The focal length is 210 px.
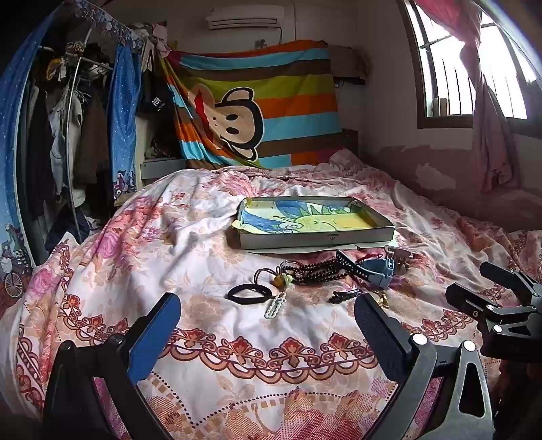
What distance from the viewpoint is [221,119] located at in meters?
1.53

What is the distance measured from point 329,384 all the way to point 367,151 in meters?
2.12

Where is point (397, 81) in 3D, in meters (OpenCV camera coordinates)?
(1.029, -1.228, 1.055)

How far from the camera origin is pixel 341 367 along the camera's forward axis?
0.16 m

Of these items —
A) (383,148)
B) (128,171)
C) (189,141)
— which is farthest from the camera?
(383,148)

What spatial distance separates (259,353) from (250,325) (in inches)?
1.63

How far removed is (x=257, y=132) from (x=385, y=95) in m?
1.21

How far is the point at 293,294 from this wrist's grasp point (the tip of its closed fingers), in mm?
183

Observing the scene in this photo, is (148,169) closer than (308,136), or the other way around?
(148,169)

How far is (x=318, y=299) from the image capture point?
0.26 m

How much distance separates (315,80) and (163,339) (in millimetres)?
2132

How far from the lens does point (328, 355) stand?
16.8 cm

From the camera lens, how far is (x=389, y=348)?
0.06 meters

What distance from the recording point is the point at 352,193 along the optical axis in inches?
38.27

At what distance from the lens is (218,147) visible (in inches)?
59.74

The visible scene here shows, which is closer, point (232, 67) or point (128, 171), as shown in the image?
point (128, 171)

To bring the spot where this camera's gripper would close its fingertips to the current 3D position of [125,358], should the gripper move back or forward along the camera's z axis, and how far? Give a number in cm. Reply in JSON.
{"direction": "back", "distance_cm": 7.8}

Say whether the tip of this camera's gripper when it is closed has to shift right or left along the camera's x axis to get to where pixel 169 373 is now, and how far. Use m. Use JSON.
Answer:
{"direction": "left", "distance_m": 0.074}

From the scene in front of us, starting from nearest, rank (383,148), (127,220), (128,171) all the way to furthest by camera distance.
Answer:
(127,220) → (128,171) → (383,148)

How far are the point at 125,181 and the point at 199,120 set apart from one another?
76.6cm

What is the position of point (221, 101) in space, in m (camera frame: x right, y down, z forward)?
(-0.383, -1.126, 1.444)

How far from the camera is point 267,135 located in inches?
65.14

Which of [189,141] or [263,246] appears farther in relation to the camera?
[189,141]

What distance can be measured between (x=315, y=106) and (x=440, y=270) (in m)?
1.80

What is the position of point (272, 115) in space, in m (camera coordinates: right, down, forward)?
(0.039, -1.045, 1.593)

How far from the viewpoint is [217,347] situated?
0.513 ft

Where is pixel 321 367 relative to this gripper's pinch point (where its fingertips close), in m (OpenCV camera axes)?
(0.049, 0.084, 0.028)
